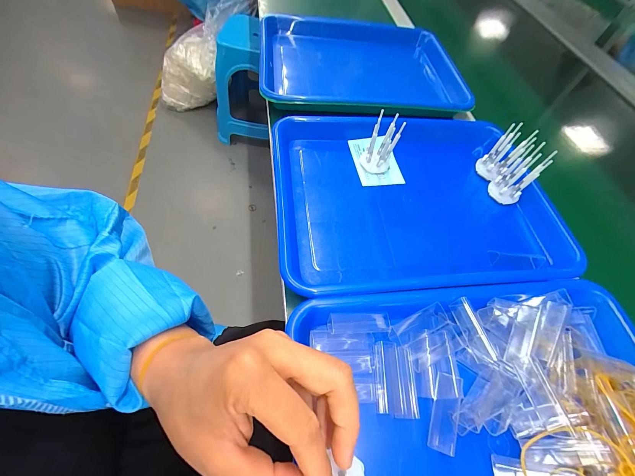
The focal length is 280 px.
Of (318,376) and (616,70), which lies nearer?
(318,376)

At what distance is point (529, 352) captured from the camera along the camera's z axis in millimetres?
254

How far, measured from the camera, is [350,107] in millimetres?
418

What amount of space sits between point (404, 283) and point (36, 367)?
0.891 ft

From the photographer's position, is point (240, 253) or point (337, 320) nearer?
point (337, 320)

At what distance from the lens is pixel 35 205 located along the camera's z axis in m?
0.235

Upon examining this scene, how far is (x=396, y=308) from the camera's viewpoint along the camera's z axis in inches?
10.17

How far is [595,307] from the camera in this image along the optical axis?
28.9cm

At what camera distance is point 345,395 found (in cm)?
14.8

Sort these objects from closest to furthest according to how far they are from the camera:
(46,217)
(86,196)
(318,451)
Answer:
(318,451) → (46,217) → (86,196)

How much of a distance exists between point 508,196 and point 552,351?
0.191 m

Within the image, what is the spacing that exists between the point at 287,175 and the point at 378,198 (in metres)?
0.120

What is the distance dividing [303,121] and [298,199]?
11.4 centimetres

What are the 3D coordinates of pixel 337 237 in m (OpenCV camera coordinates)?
(0.022, -0.001, 0.317)

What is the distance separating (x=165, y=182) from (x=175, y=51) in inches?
25.79

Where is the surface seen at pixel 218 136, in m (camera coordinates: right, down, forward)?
(-0.542, -0.559, 1.560)

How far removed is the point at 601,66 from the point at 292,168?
4.811 feet

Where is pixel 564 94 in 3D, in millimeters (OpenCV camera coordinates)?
(1057, -614, 1220)

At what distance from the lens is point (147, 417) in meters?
0.261

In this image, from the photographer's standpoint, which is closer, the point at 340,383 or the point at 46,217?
the point at 340,383

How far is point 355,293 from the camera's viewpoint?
0.848 feet

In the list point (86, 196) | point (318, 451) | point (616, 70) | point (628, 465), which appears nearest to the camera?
point (318, 451)

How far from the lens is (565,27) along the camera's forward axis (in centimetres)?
104.3
